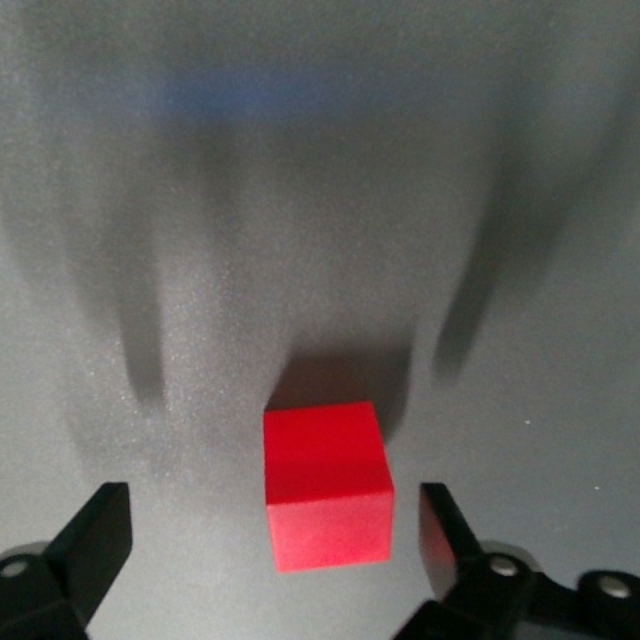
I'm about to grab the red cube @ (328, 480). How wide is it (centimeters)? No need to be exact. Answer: Approximately 3 cm
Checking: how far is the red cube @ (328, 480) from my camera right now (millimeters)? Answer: Approximately 138 mm
